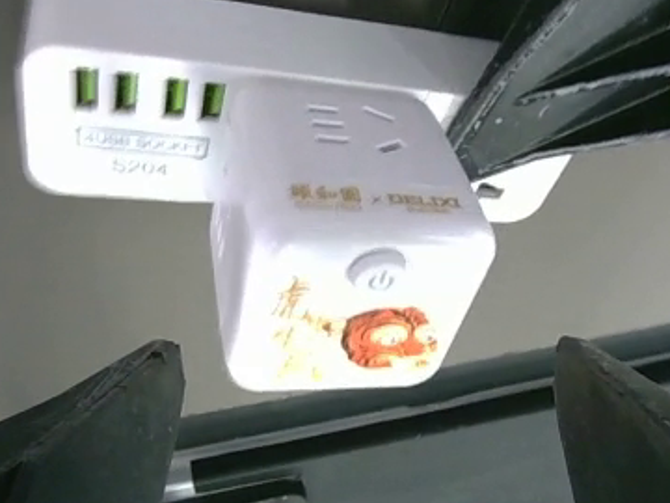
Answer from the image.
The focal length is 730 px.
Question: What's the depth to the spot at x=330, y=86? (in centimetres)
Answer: 19.6 centimetres

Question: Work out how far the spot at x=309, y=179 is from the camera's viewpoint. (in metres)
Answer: 0.168 metres

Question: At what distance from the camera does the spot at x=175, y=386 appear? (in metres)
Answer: 0.145 metres

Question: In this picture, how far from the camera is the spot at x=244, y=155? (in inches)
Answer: 7.0 inches

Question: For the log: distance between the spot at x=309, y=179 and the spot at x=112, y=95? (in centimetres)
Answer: 5.9 centimetres

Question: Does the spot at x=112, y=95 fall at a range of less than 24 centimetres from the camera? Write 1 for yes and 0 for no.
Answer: 1

